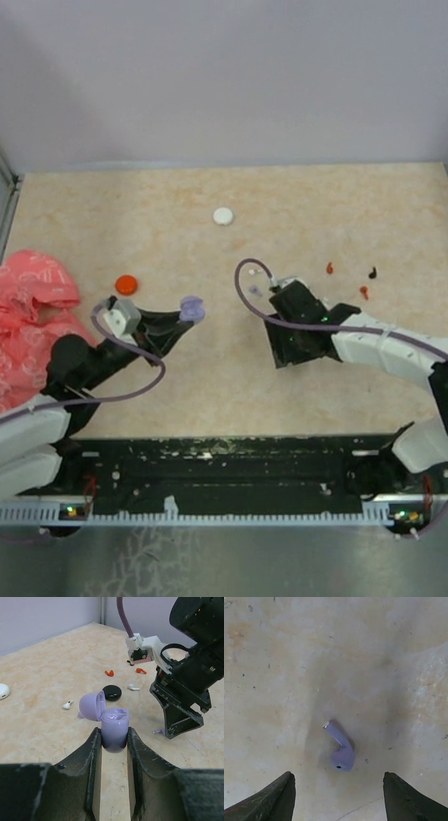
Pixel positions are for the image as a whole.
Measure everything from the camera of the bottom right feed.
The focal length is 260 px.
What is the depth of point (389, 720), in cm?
15.5
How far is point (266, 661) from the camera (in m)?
0.146
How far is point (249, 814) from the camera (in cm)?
8.4
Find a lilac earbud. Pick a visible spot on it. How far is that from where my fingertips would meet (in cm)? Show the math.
Where the fingertips would meet: at (341, 776), depth ≈ 14.9 cm
Lilac earbud: at (341, 749), depth ≈ 16.2 cm
Ahead = object depth − fingertip depth = 16.2 − 14.9 = 1.3 cm
Right of the fingertips ≈ 0.0 cm
Down from the fingertips ≈ -1.5 cm
Straight-line distance = √(ahead² + right² + down²) = √(1.3² + 0.0² + (-1.5)²) = 2.0 cm
